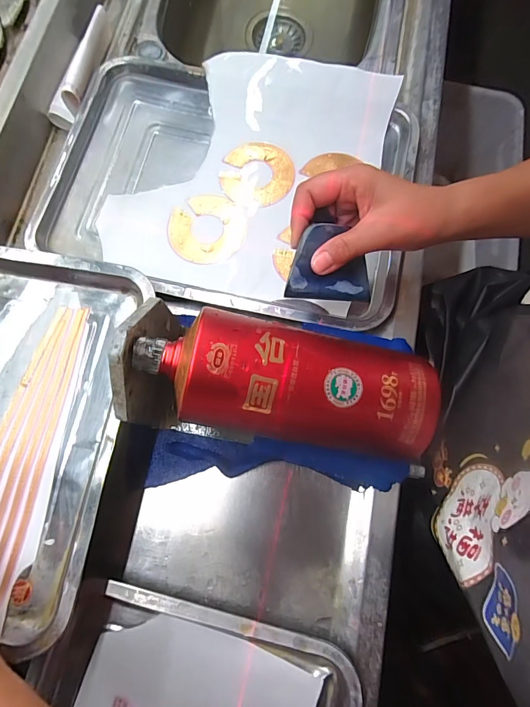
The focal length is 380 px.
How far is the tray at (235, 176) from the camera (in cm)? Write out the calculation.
Opposite edges: (57, 253), (400, 255)
Real size ≈ 37.5 cm
Apparent size = √((400 − 57)² + (255 − 253)²) = 343 px
Distance from the camera = focal length × real size ÷ apparent size = 380 × 37.5 ÷ 343 = 41.5 cm
